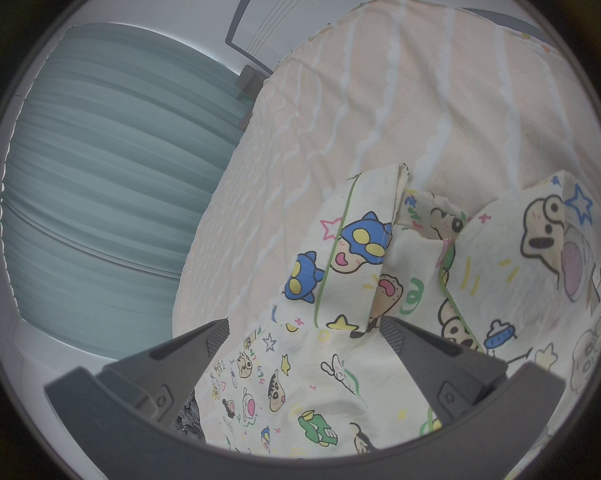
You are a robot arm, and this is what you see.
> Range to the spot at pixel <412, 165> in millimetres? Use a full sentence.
The distance from the camera to the spot at pixel <412, 165> is 124 mm.
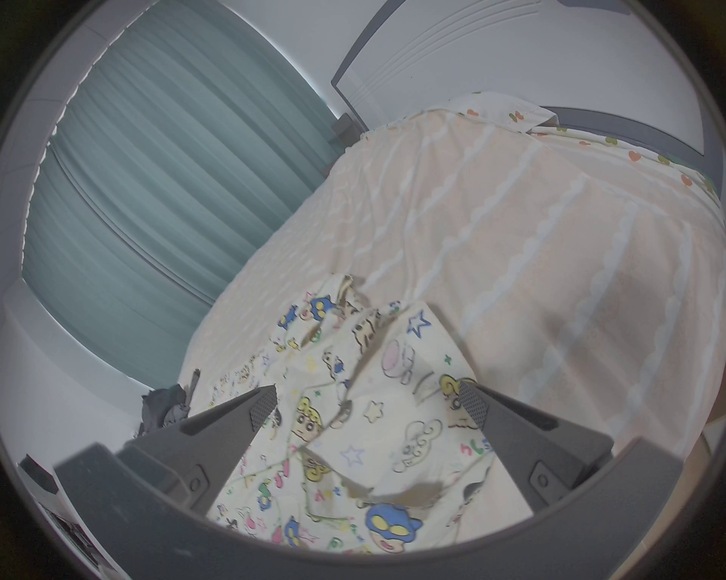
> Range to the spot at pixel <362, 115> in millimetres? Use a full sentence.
The distance from the camera to the spot at pixel <362, 115> is 875 mm.
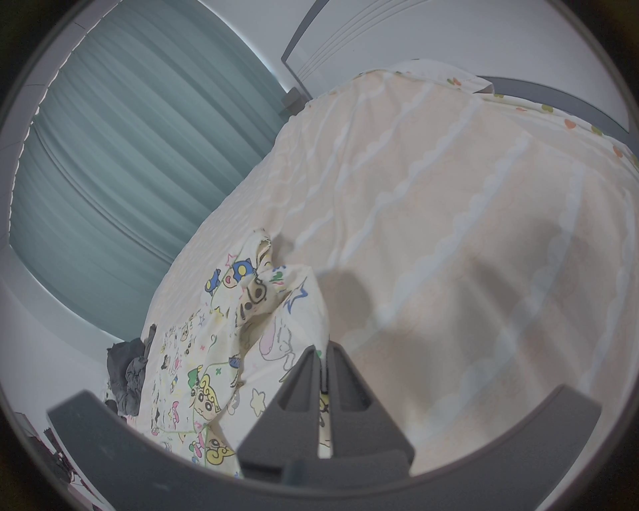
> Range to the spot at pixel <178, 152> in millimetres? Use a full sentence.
The distance from the camera to the spot at pixel <178, 152> is 941 mm.
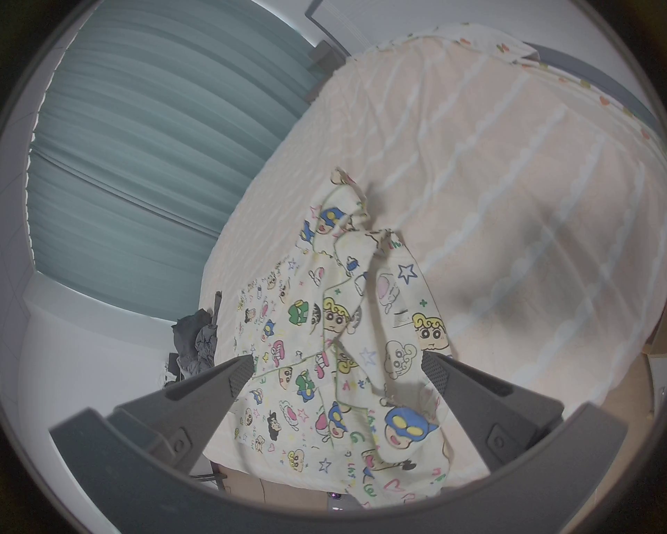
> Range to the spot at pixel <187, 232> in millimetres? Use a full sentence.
The distance from the camera to the spot at pixel <187, 232> is 1358 mm.
